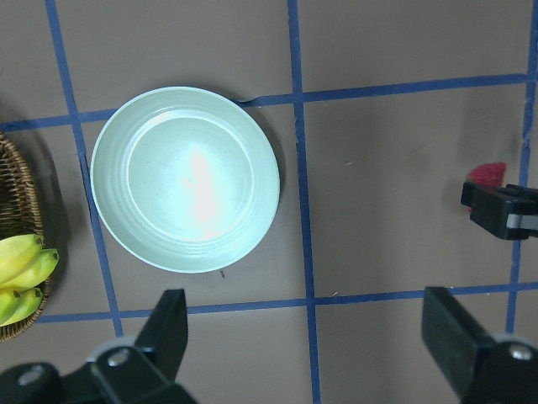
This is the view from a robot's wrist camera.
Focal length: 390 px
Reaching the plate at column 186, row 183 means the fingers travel 115mm to the left, 2mm up and 271mm forward.
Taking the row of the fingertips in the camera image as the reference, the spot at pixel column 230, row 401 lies below it.
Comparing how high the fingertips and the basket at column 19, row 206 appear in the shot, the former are lower.
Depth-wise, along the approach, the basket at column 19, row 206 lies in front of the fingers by 266mm.
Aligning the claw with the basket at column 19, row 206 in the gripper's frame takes 299mm to the left and 24mm down.
